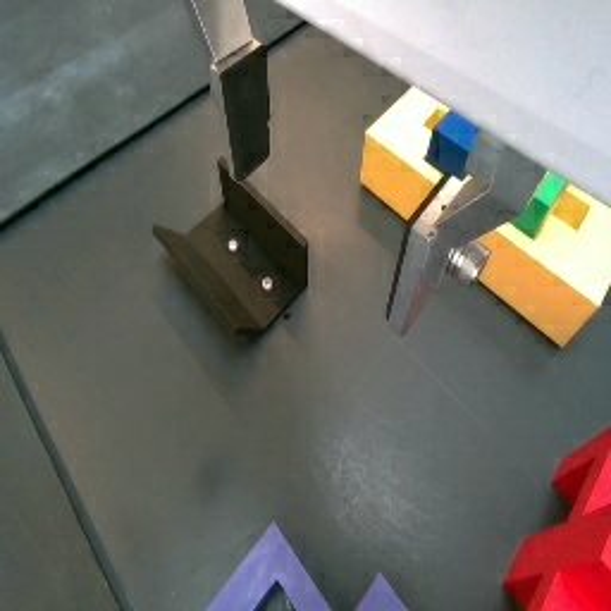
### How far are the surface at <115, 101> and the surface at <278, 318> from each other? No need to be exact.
0.29 m

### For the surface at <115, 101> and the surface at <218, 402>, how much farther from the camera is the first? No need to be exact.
0.12 m

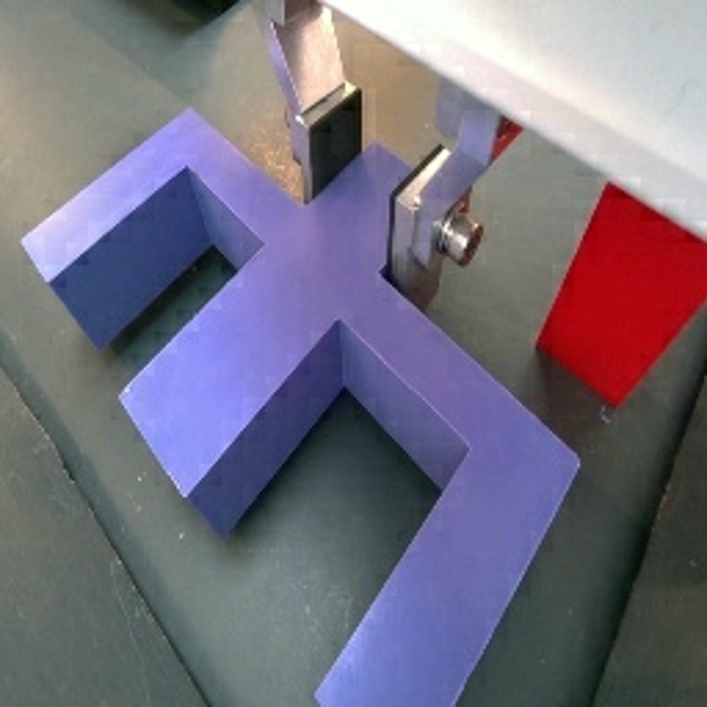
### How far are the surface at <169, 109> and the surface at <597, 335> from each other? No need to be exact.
0.21 m

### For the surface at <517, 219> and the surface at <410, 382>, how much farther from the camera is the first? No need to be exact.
0.07 m

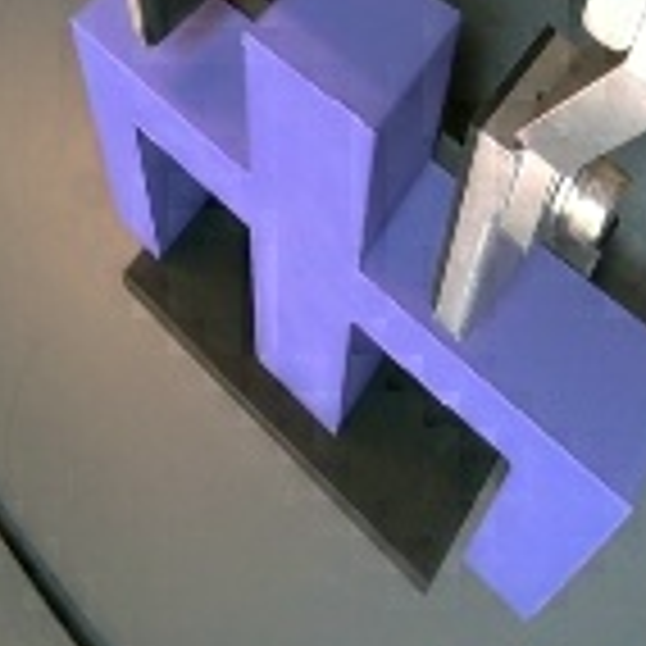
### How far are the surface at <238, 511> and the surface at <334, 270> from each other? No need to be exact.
0.13 m

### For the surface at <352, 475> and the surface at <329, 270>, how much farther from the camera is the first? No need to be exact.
0.05 m

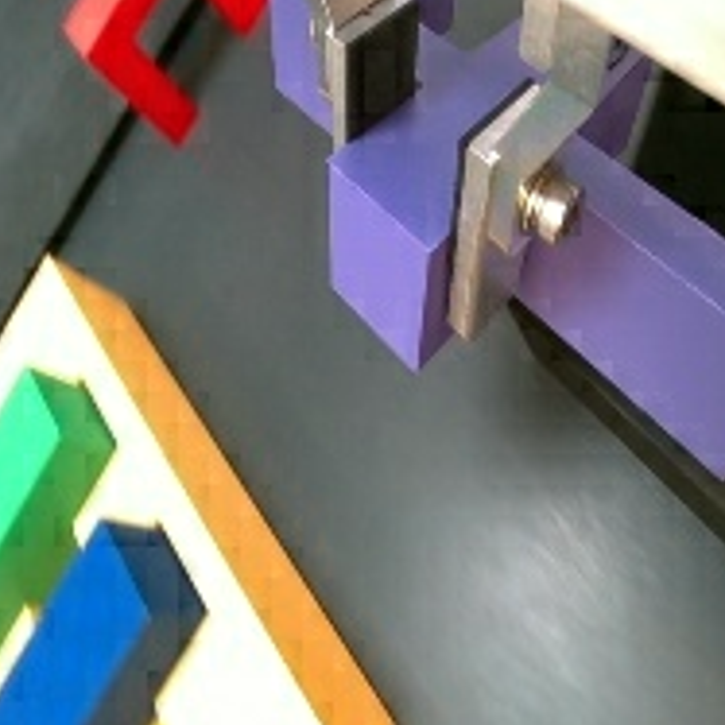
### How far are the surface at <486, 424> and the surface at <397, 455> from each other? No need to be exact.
0.04 m

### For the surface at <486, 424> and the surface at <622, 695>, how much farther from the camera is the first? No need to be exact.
0.04 m

